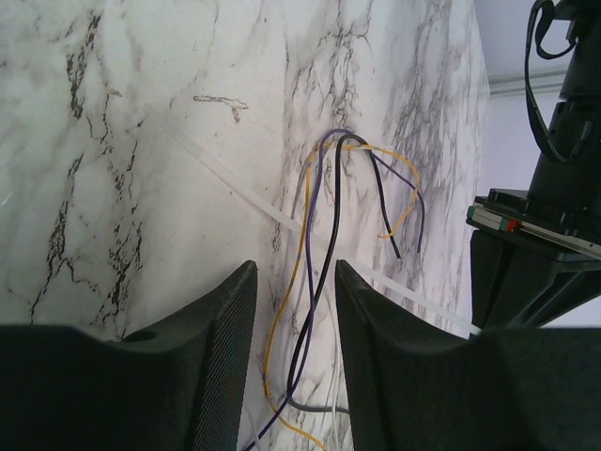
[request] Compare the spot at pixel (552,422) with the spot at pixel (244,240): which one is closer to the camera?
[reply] the spot at pixel (552,422)
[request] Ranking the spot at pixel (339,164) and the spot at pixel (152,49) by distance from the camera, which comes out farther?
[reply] the spot at pixel (339,164)
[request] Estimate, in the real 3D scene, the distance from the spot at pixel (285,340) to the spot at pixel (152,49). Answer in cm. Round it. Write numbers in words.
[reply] fourteen centimetres
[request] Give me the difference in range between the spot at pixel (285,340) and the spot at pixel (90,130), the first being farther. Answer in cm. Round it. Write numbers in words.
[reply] nine centimetres
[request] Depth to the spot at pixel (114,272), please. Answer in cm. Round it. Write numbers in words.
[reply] eleven centimetres
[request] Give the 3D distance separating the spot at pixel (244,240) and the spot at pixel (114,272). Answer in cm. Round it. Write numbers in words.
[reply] six centimetres
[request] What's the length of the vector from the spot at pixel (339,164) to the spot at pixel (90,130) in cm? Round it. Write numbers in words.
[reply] fourteen centimetres
